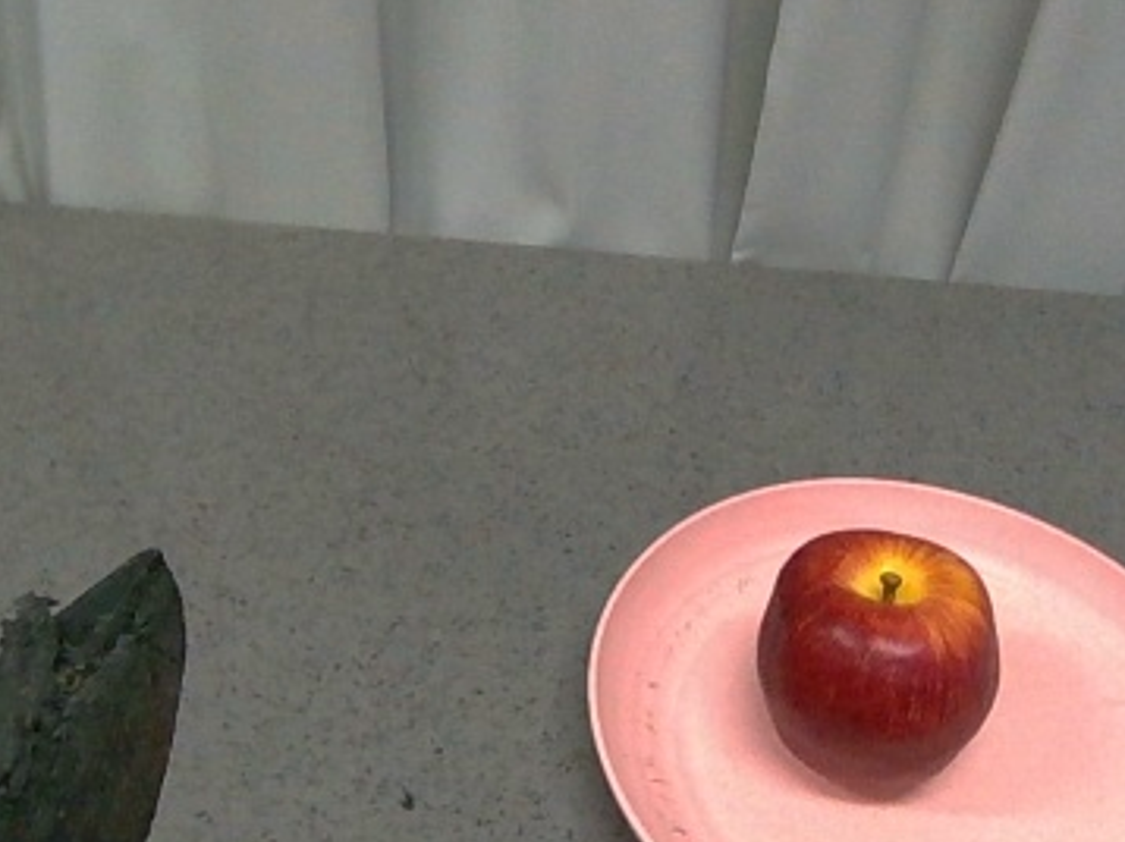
Operator: Please work out how wide the apple at column 881, row 626 is. Tell me briefly.
Robot: Approximately 74 mm.
